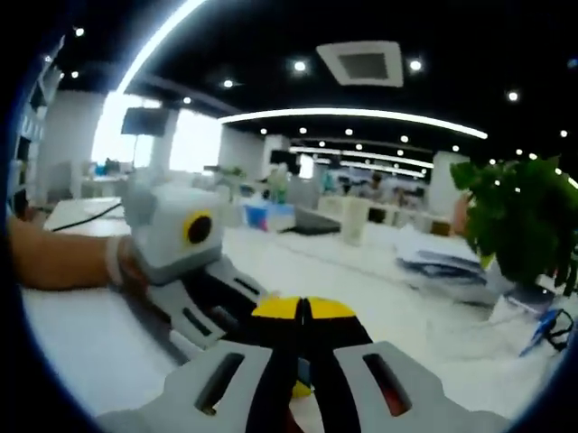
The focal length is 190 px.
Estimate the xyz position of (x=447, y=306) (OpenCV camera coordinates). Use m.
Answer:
(0.229, 0.149, 0.202)

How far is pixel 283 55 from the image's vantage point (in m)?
2.199

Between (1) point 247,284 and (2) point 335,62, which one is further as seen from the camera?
(2) point 335,62

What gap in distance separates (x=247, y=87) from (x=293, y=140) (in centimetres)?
240.2

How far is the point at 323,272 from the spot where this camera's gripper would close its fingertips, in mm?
197

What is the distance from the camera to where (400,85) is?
1.992 meters

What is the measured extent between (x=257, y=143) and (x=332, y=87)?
3526 mm

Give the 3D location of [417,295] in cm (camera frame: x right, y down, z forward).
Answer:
(19.1, 13.8, 24.5)

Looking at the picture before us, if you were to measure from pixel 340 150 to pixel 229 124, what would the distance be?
10.784 ft

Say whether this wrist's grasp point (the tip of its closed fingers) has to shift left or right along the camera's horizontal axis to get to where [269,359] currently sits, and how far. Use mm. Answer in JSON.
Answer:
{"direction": "left", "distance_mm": 21}

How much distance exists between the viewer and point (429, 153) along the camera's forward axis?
463.2cm

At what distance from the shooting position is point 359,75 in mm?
2053

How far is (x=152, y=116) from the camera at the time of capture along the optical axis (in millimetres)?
1461

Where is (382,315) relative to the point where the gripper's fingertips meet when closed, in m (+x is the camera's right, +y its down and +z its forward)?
(0.093, 0.077, 0.071)

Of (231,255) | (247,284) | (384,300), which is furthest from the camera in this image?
(231,255)

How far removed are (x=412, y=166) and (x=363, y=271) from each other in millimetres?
5682

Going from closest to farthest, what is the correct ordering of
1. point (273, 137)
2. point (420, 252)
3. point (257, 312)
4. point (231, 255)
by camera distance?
point (257, 312) → point (231, 255) → point (420, 252) → point (273, 137)

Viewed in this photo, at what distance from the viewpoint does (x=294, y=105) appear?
13.155ft

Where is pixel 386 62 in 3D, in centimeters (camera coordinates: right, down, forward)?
(105.1, -177.1, 161.6)

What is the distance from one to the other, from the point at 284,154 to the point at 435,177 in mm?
3798

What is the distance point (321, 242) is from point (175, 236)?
417 millimetres

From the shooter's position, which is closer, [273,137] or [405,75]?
[405,75]

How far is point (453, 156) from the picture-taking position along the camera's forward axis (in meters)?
3.623

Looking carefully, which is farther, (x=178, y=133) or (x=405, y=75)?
(x=178, y=133)

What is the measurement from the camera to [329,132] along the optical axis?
16.831 ft

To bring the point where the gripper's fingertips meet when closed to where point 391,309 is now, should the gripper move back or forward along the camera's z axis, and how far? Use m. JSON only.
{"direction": "forward", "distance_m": 0.082}

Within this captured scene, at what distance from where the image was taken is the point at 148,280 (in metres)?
0.096
